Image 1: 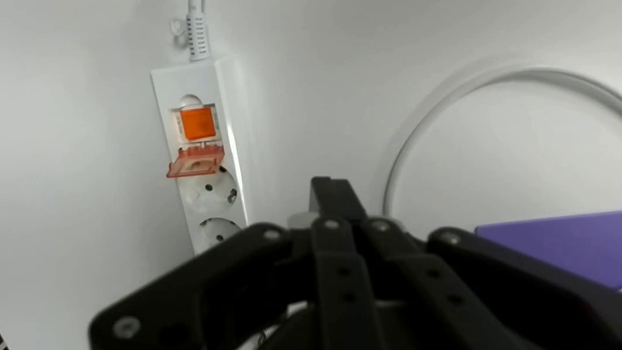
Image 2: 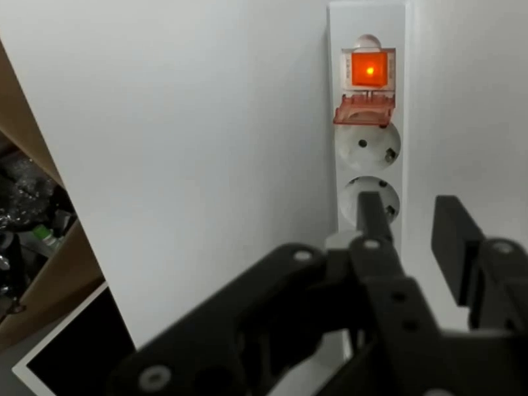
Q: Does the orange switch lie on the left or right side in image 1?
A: left
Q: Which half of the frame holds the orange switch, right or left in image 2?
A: right
